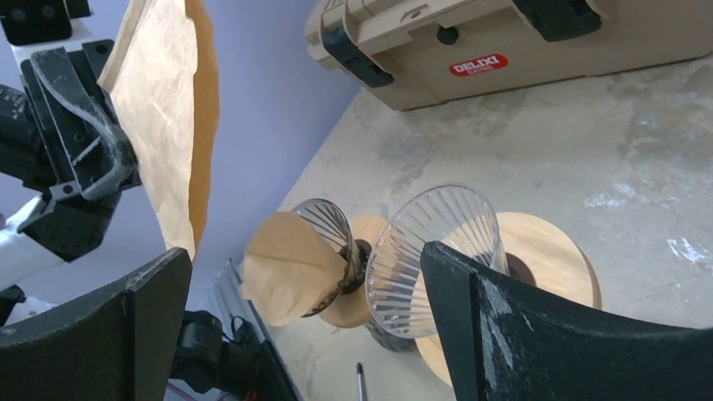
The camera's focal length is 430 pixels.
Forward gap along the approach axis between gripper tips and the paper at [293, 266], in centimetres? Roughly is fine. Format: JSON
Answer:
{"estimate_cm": 11}
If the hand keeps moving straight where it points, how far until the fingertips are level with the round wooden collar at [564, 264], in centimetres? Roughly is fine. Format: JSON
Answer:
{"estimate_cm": 5}
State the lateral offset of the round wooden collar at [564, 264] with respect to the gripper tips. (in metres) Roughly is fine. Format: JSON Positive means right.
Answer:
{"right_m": 0.16}
